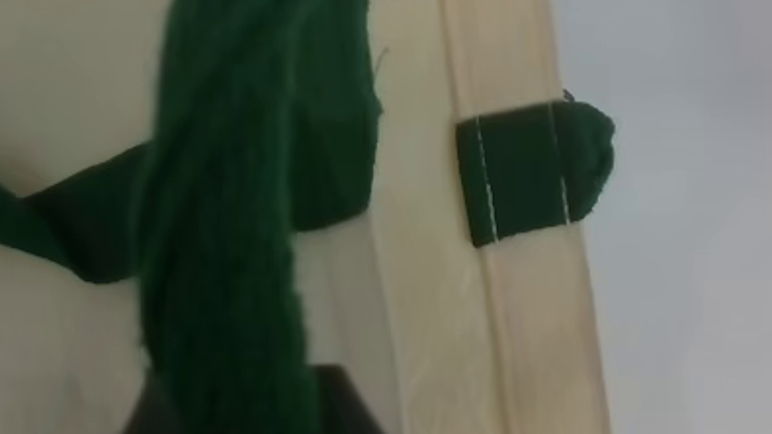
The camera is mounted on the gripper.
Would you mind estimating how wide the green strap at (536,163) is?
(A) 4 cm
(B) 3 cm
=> (A)
